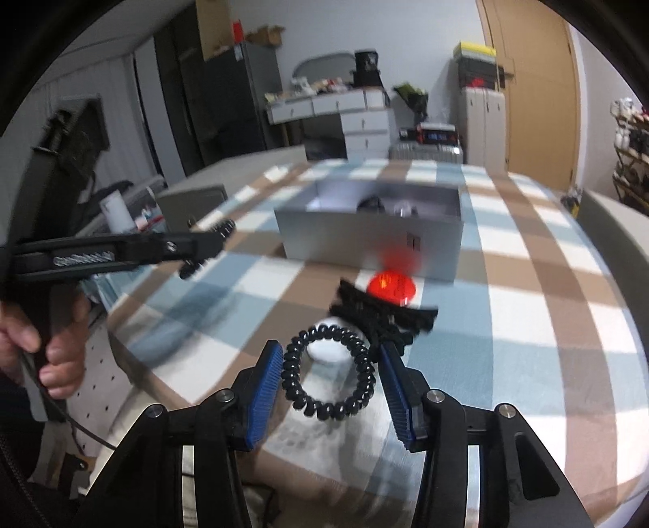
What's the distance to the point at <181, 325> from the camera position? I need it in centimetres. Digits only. 22.0
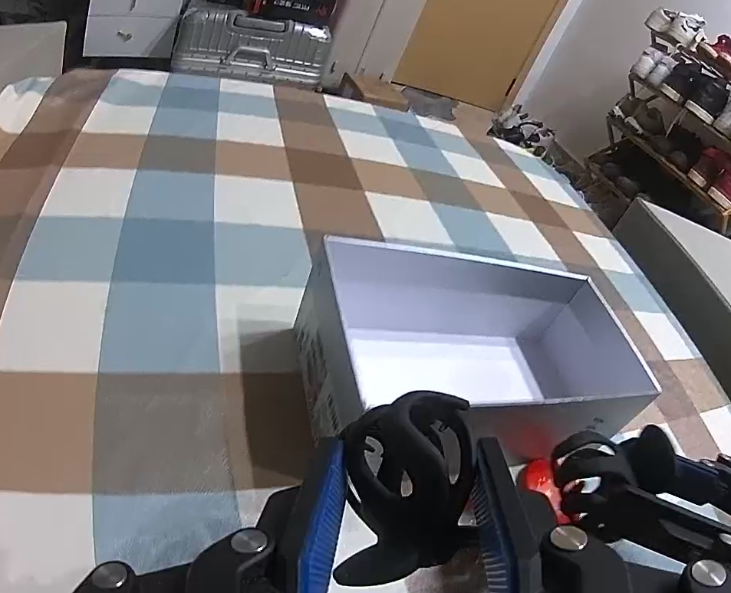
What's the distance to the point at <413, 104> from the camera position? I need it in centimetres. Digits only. 202.7
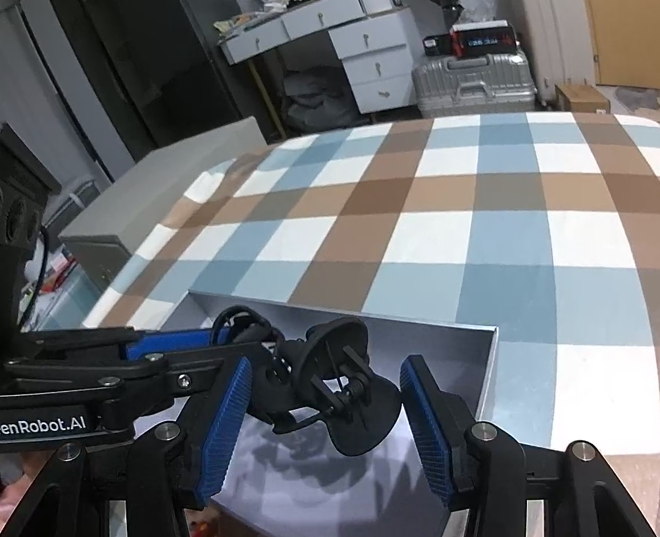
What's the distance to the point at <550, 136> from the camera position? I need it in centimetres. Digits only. 31.6
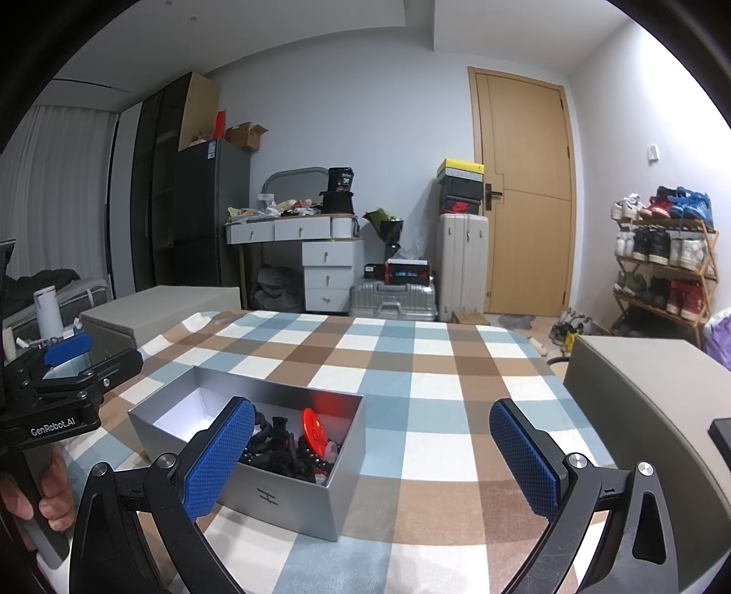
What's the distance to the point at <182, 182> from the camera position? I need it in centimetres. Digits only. 167.2
